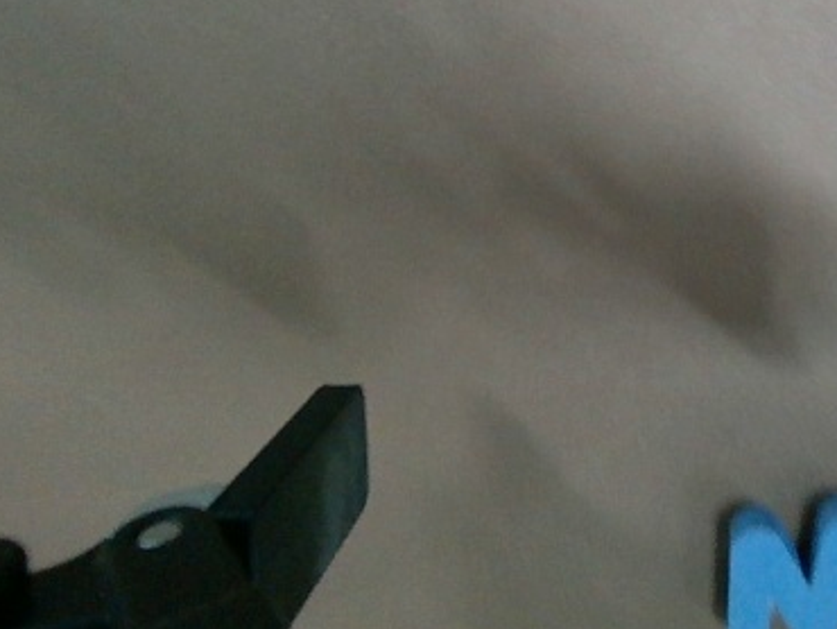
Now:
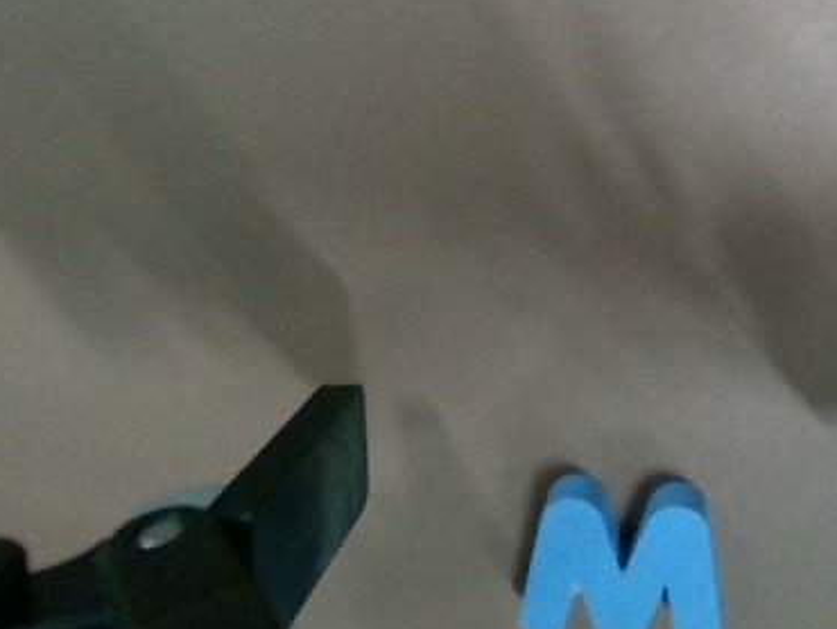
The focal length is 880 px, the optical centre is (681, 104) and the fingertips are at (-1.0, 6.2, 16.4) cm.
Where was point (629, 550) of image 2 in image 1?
[811, 565]
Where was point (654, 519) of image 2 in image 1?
[828, 534]
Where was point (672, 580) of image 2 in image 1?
out of view
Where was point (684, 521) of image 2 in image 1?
out of view
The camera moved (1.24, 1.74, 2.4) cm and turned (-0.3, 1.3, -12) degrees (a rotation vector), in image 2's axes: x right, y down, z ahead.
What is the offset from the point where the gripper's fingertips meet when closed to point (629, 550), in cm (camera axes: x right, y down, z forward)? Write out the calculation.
In image 1: (811, 565)
Lens distortion: small
With the camera's turn undone = (811, 565) rotated by (0.3, -1.3, 12) degrees = (693, 573)
Shift in x = 693 - 629 = 64 px
Pixels from centre = 693 - 681 = 12 px
Depth = (focal length × move right - pixels from centre × move ahead) / shift = (880 × 1.24 - 12 × 2.4) / 64 = (1091.2 - 28.8) / 64 = 1062.4 / 64 = 16.6 cm
Right of the camera = (x - centre x) × depth / focal length = (629 - 681) × 16.6 / 880 = -1.0 cm
Down from the camera = (y - centre y) × depth / focal length = (550 - 104) × 16.6 / 880 = 8.4 cm
From the fingertips = (right, down, depth) - fingertips = (-1.0, 8.4, 16.6) - (-1.0, 6.2, 16.4) = (0.0, 2.2, 0.2) cm
Between the fingers? no
